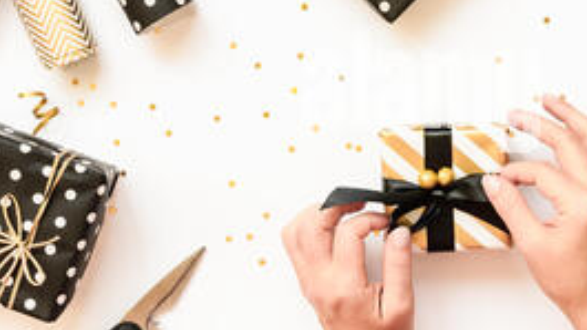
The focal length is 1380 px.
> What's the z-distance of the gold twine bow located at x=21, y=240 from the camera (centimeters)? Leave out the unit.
103.0
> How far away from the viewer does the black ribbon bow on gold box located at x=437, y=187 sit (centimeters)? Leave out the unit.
103.1
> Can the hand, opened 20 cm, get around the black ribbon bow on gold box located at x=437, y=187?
yes
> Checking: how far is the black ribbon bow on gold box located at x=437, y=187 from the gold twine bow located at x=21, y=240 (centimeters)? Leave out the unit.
31.3
